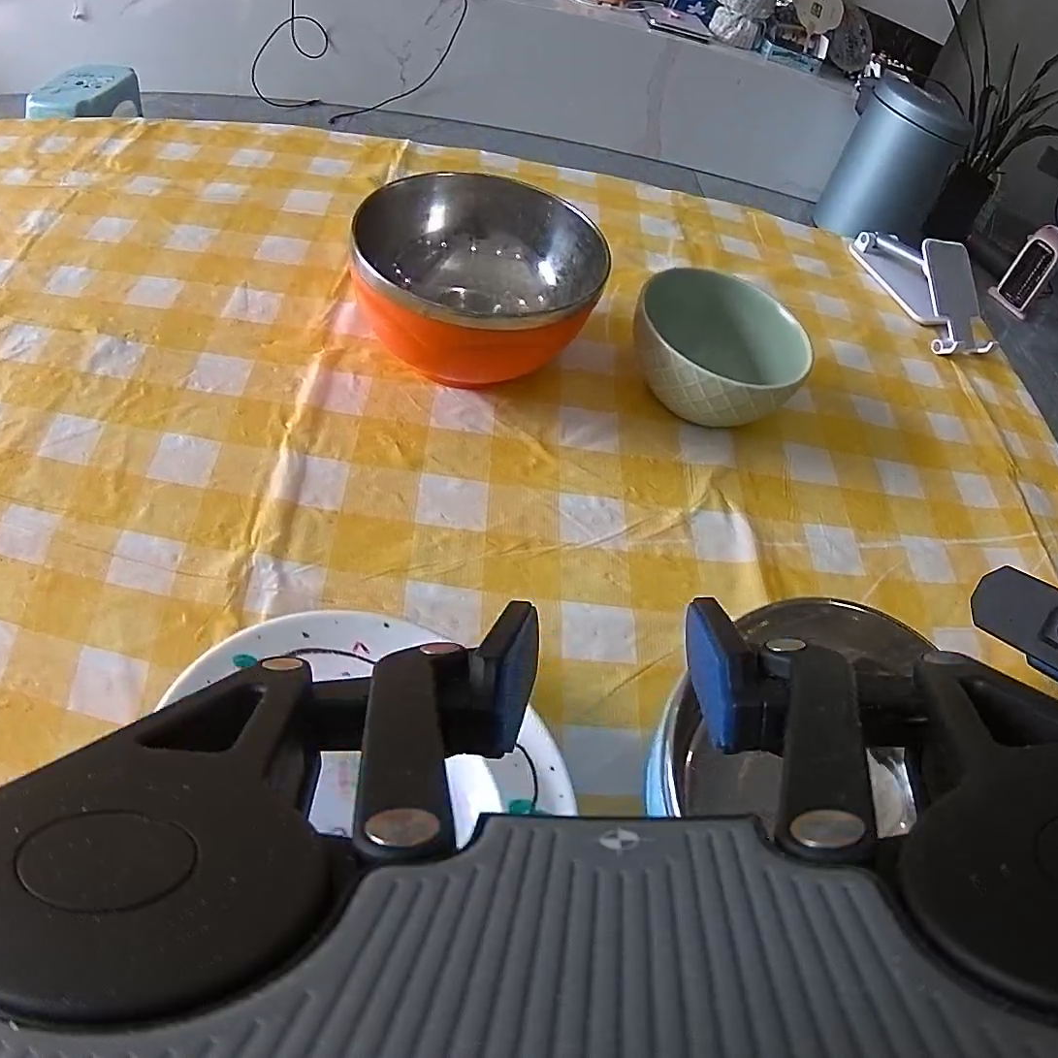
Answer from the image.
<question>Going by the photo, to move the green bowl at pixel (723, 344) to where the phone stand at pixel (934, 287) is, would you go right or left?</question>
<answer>Right.</answer>
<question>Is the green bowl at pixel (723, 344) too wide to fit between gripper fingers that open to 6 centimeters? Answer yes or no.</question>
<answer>Yes.</answer>
